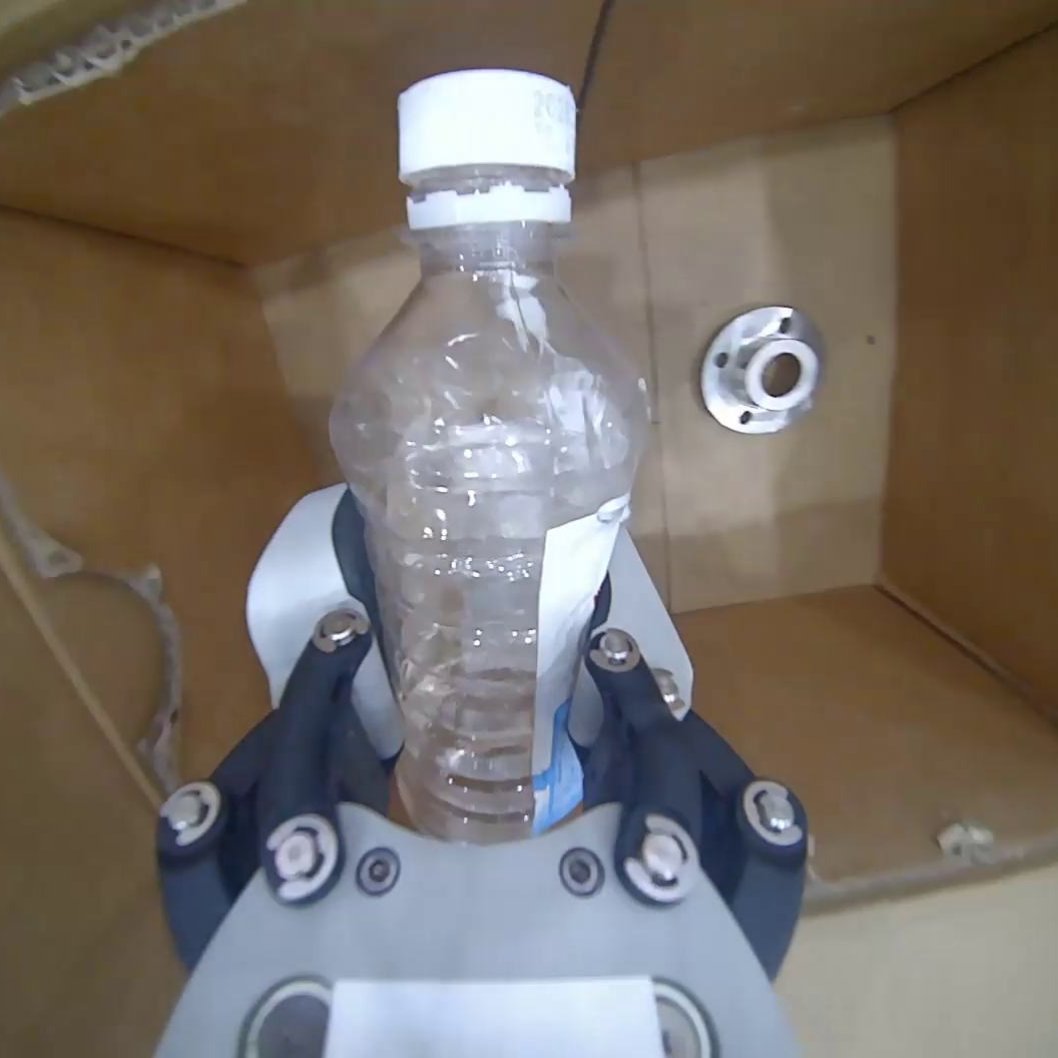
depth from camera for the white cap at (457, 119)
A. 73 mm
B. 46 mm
A

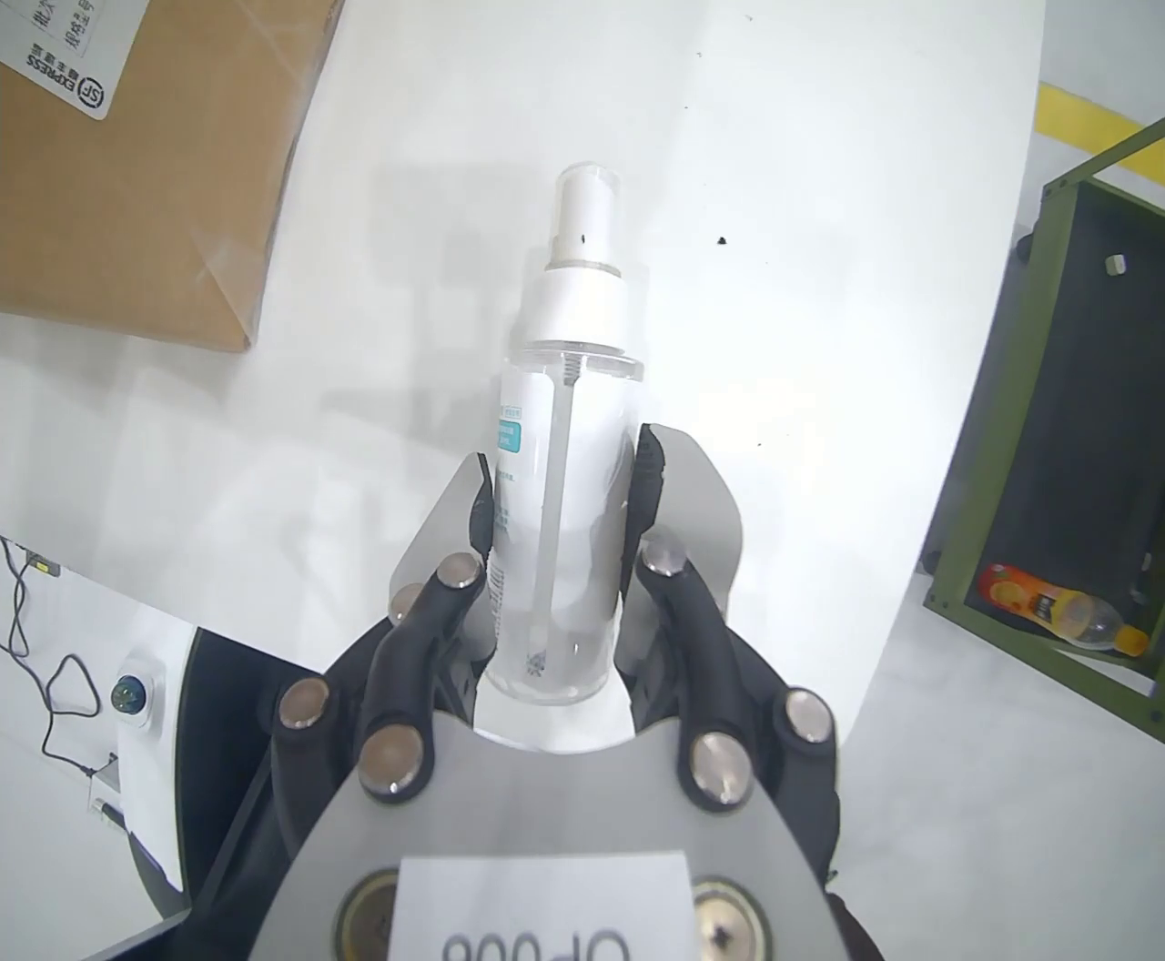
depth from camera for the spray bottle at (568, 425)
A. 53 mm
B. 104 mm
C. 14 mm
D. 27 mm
B

